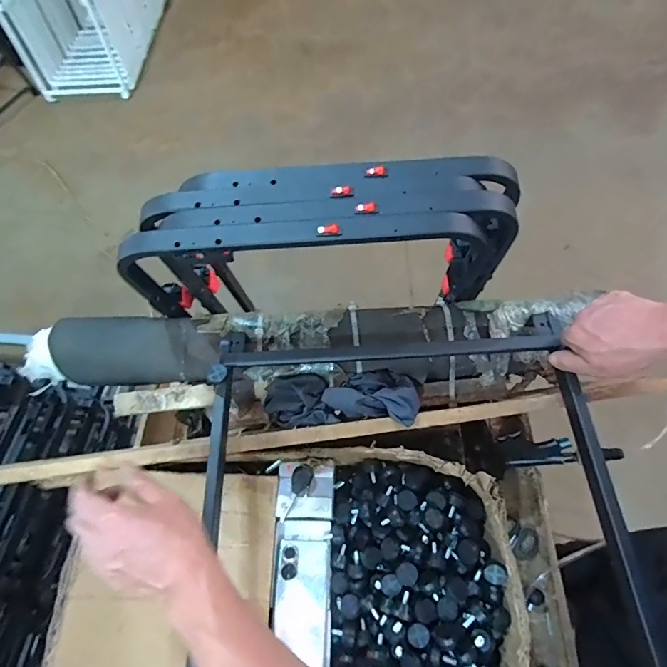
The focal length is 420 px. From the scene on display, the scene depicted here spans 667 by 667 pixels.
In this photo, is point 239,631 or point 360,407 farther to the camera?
point 360,407

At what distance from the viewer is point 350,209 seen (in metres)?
0.507

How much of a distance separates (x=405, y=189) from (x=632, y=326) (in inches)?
11.76

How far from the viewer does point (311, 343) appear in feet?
2.106

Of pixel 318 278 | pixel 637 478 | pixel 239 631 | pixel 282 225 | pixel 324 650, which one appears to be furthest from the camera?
pixel 318 278

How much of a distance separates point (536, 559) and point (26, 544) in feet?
4.134

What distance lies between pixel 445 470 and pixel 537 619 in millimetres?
308

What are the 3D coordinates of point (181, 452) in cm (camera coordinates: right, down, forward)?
(-21.6, 16.9, 59.5)

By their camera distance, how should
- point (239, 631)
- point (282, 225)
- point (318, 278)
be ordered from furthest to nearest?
point (318, 278) → point (282, 225) → point (239, 631)

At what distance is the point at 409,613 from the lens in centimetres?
53.5

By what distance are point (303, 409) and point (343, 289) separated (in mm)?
1440

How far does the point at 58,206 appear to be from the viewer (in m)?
2.315

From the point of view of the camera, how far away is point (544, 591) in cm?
66.9

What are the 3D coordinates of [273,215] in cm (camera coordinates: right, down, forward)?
(-7.4, -14.5, 51.6)

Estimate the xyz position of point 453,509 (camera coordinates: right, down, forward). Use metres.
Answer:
(0.169, 0.247, 0.590)

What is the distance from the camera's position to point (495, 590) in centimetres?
55.0

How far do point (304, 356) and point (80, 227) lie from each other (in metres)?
2.375

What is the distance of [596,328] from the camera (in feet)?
1.599

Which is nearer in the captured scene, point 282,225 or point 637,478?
point 282,225

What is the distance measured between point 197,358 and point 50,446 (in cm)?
78.5

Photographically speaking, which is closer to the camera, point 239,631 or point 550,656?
point 239,631

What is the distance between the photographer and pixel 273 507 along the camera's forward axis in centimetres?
61.5

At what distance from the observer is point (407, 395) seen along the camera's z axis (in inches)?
23.42
